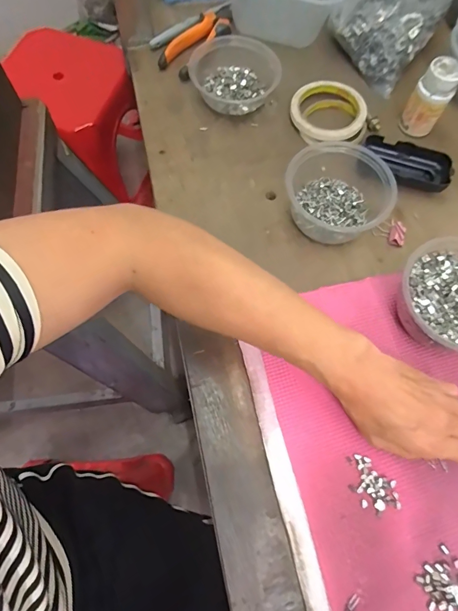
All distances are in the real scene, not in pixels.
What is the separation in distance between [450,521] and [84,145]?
91.9 cm

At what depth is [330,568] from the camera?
0.329 metres

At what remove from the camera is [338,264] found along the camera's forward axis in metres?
0.452

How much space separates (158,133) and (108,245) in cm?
28.5

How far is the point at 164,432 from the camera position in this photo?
1.029 m

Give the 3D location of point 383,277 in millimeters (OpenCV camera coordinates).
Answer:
(169, -30, 429)

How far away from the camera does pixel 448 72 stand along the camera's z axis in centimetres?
45.2

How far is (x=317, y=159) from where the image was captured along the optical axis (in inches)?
18.32

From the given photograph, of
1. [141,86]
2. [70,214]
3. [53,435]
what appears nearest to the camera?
[70,214]

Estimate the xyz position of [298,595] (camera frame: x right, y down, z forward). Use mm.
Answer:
(58, 244, 330)

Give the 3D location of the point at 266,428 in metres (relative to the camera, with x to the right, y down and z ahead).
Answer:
(0.036, 0.117, 0.372)

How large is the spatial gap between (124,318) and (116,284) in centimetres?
87.7

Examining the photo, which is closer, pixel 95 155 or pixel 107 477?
pixel 107 477

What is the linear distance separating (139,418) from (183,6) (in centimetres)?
88.6

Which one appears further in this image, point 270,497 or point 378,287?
point 378,287

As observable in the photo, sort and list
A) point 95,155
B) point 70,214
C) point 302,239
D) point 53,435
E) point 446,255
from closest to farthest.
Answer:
point 70,214, point 446,255, point 302,239, point 95,155, point 53,435

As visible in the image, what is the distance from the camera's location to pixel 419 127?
0.508 metres

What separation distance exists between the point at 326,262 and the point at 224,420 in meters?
0.211

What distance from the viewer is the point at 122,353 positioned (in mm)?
742

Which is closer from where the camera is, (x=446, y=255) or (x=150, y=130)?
(x=446, y=255)

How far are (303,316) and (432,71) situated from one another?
1.187ft

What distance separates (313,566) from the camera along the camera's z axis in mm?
329

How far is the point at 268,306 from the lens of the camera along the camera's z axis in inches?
11.85
